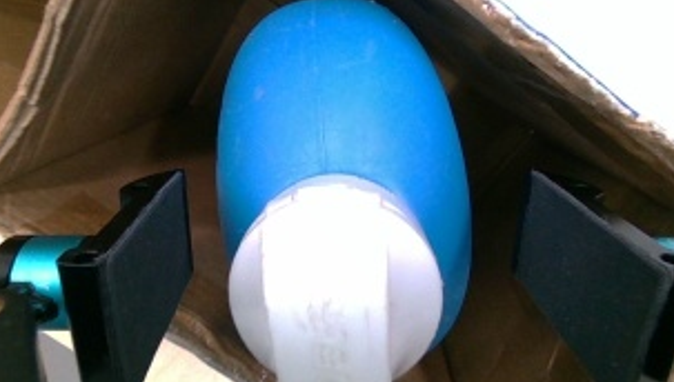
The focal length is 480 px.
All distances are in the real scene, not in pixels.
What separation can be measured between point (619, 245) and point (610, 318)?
0.012 meters

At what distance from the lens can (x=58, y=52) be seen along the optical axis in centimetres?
9.8

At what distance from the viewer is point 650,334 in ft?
0.227

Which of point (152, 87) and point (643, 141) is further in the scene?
point (152, 87)

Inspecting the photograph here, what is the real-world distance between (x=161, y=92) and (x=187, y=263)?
0.379 feet

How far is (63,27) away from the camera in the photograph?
0.305ft

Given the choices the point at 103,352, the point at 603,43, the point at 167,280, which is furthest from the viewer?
the point at 603,43

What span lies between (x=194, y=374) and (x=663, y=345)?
1.041 feet

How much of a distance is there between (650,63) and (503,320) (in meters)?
0.166

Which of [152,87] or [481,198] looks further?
[481,198]

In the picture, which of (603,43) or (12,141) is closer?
(12,141)

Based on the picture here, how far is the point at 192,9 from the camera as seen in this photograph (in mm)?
174

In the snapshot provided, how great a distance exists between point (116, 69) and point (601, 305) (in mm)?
133

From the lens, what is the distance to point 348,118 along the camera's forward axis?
0.093 m

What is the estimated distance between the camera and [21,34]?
193mm

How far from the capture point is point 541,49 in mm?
88

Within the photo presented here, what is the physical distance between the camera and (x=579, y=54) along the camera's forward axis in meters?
0.246

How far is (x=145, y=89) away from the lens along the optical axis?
6.79 inches

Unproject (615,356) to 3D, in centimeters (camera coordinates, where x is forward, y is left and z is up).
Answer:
(7.5, -4.2, -2.5)

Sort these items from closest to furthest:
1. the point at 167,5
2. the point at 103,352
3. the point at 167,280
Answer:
the point at 103,352, the point at 167,280, the point at 167,5

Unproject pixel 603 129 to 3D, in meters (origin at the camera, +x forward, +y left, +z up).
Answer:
(0.099, -0.053, 0.012)

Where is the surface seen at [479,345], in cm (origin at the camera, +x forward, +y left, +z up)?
(16.8, -4.9, -5.3)

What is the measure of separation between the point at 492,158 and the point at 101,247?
0.219 m
